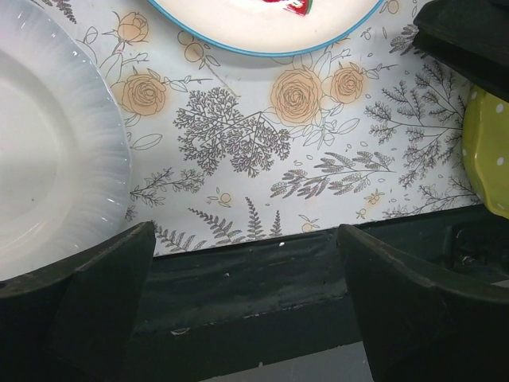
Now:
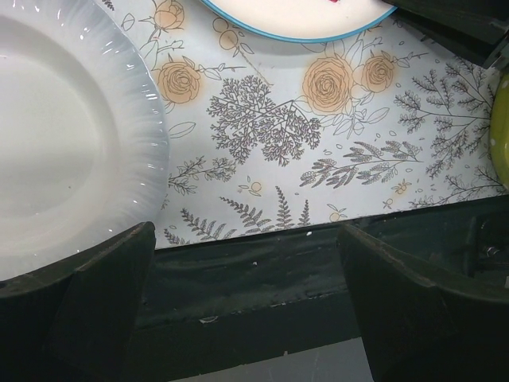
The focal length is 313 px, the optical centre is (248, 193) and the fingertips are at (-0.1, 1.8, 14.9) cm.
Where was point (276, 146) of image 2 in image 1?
[245, 157]
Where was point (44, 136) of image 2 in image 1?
[4, 148]
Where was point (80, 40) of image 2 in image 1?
[35, 54]
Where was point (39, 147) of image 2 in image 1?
out of view
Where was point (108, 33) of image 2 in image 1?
[64, 48]
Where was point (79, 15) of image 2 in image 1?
[33, 30]
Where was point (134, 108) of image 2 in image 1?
[94, 122]
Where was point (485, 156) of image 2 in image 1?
[458, 166]
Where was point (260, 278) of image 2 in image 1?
[233, 290]
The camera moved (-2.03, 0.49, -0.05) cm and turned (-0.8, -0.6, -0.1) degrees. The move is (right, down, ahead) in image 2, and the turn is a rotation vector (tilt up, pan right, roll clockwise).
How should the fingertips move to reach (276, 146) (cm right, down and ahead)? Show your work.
Match in image 1: (245, 157)
Lens distortion: small
With the camera's turn undone = (245, 157) rotated by (0.8, 0.6, 0.1) degrees = (248, 153)
Shift in x = 248 - 276 = -28 px
Pixels from centre = 248 - 248 = 0 px
Depth = (focal length × move right - pixels from centre × move ahead) / shift = (313 × (-2.03) - 0 × (-0.05)) / (-28) = (-635.39 - 0) / (-28) = -635.39 / (-28) = 22.7 cm
Right of the camera = (x - centre x) × depth / focal length = (276 - 248) × 22.7 / 313 = 2.0 cm
Down from the camera = (y - centre y) × depth / focal length = (146 - 193) × 22.7 / 313 = -3.4 cm
Offset = (right, down, depth) - fingertips = (2.0, -3.4, 22.7) - (-0.1, 1.8, 14.9) = (2.1, -5.2, 7.8) cm
Is that point where the fingertips would close? no
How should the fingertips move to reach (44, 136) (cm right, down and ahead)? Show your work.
Match in image 1: (4, 148)
Lens distortion: small
With the camera's turn undone = (4, 148) rotated by (0.8, 0.6, 0.1) degrees = (9, 143)
Shift in x = 9 - 44 = -35 px
Pixels from centre = 9 - 248 = -239 px
Depth = (focal length × move right - pixels from centre × move ahead) / shift = (313 × (-2.03) - (-239) × (-0.05)) / (-35) = (-635.39 - 11.95) / (-35) = -647.34 / (-35) = 18.5 cm
Right of the camera = (x - centre x) × depth / focal length = (44 - 248) × 18.5 / 313 = -12.1 cm
Down from the camera = (y - centre y) × depth / focal length = (136 - 193) × 18.5 / 313 = -3.4 cm
Offset = (right, down, depth) - fingertips = (-12.1, -3.4, 18.5) - (-0.1, 1.8, 14.9) = (-12.0, -5.2, 3.6) cm
Is that point where the fingertips would close? no
